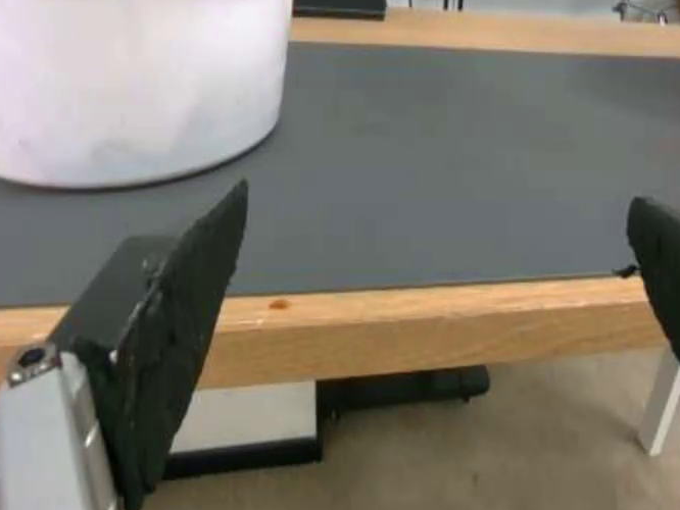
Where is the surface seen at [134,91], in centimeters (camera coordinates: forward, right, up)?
(28.6, -11.3, 6.9)

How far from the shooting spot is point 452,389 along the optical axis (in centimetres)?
125.8

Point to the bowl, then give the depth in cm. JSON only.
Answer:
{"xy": [102, 47], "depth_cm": 27.0}

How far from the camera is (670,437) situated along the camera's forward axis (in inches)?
45.88

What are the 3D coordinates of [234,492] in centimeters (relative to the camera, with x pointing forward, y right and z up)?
(110.2, -21.8, -37.4)

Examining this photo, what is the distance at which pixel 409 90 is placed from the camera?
458 mm

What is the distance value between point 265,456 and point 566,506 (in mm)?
660

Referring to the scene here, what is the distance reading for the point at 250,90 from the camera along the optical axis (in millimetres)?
332

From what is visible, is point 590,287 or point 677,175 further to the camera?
point 677,175

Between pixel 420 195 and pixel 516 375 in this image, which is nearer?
pixel 420 195

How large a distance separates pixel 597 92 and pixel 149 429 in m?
0.504

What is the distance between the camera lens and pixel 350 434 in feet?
3.933

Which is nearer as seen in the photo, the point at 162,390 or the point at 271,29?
the point at 162,390

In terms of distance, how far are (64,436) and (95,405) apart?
0.011 m

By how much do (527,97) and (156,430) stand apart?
0.439m

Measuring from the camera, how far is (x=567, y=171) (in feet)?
1.103

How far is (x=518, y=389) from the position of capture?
4.231 feet

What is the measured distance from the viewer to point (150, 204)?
0.305 metres
